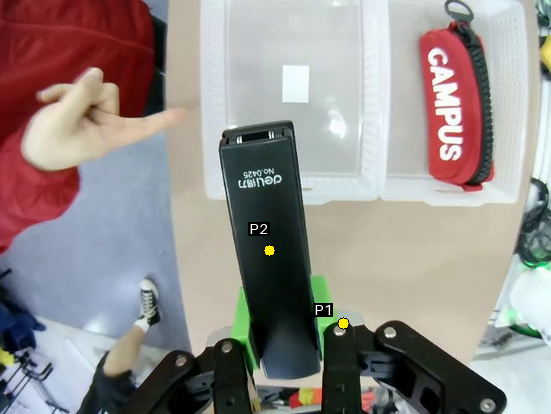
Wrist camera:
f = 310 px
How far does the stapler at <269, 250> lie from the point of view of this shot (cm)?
Looks like 11.7 cm.
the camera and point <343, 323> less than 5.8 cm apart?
nope
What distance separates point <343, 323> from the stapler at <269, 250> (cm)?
Estimated: 4.0 cm.
